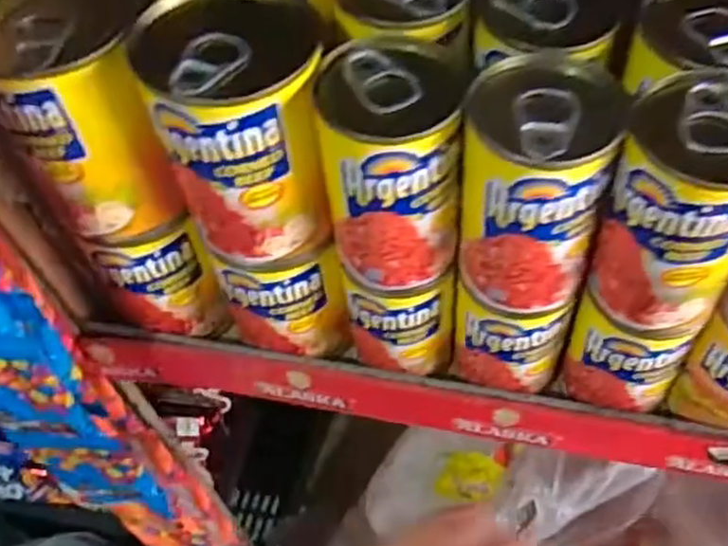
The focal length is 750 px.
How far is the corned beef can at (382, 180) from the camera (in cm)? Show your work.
Endpoints: (398, 38), (379, 291)
Real span ≈ 9.8 cm
Span in the image = √((398 - 379)² + (291 - 38)²) = 254 px
Depth = focal length · real span / span in the image = 750 · 9.8 / 254 = 28.9 cm
